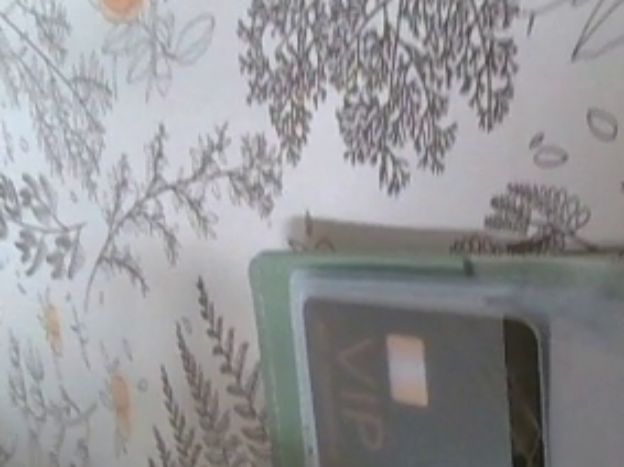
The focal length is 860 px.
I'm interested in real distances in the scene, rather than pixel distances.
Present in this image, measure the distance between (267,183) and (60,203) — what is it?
0.428 feet

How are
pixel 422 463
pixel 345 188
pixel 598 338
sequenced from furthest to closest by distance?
pixel 345 188
pixel 422 463
pixel 598 338

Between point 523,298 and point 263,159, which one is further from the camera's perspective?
point 263,159

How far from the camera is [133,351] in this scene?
0.260 meters

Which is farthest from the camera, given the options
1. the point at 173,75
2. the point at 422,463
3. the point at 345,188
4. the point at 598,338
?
the point at 173,75

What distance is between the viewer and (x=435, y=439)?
0.134 m

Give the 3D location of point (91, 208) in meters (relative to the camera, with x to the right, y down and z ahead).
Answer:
(-0.065, -0.007, 0.276)

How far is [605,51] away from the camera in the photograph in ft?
0.366

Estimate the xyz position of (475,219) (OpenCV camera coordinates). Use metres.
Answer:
(0.026, -0.002, 0.135)

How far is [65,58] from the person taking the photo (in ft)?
0.922

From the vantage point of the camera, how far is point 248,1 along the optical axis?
18.8 centimetres

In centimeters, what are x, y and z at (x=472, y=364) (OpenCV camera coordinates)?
(2.4, 1.9, 12.5)

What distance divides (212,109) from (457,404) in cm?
10.3

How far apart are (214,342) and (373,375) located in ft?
0.258

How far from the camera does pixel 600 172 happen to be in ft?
0.373

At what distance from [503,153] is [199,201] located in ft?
0.335

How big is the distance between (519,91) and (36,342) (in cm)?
25.8

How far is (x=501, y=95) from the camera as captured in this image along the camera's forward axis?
0.129 meters

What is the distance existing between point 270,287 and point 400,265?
0.039 metres

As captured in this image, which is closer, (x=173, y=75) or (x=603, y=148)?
(x=603, y=148)

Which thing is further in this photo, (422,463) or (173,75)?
(173,75)

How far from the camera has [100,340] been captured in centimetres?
28.1

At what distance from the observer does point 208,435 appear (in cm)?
22.5
